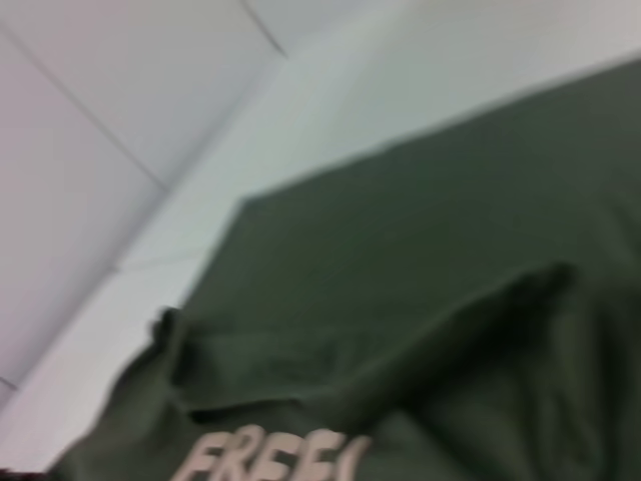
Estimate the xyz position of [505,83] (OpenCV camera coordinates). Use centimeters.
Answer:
(17.1, -15.2, 58.7)

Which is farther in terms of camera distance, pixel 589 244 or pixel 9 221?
pixel 9 221

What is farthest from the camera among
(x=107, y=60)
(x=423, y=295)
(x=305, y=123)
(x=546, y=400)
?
(x=107, y=60)

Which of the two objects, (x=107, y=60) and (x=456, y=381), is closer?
(x=456, y=381)

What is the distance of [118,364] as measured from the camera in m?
0.702

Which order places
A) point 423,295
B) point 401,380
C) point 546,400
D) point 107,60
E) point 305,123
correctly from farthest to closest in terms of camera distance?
point 107,60 → point 305,123 → point 423,295 → point 401,380 → point 546,400

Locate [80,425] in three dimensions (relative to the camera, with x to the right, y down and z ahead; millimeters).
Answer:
(-264, 197, 656)

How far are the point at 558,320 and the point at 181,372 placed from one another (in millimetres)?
373

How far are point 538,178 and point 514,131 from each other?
0.265 feet

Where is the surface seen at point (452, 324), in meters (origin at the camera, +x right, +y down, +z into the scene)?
(0.072, 0.048, 0.350)

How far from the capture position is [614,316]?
12.71 inches

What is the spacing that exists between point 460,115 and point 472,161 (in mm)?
95

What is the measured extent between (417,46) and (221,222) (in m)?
0.354

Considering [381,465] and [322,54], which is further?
[322,54]

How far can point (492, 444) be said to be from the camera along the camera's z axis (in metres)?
0.316

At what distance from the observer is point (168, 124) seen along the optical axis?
1113mm

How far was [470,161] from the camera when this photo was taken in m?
0.526

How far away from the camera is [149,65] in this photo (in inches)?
43.02

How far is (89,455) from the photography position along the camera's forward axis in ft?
1.850

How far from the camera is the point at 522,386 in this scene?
328 millimetres

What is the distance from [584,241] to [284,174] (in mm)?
475

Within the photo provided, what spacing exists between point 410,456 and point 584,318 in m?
0.123

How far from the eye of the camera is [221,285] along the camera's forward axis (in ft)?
2.197
